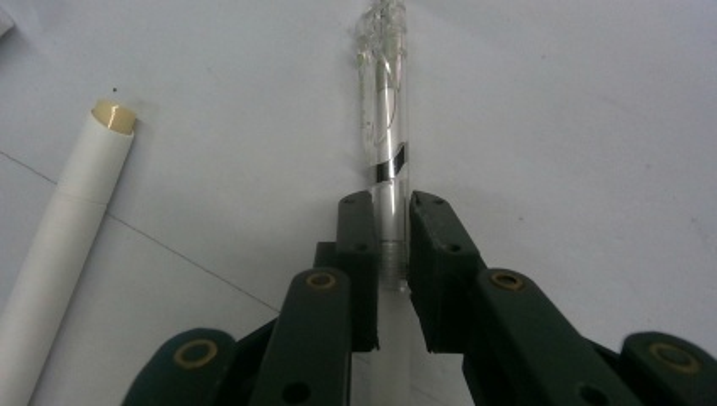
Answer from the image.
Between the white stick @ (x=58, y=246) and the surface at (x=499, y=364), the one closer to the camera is the surface at (x=499, y=364).
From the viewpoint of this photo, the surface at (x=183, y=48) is 11.6 cm away.
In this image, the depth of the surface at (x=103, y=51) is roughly 11.5 cm.
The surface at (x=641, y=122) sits 12.0 cm from the camera.
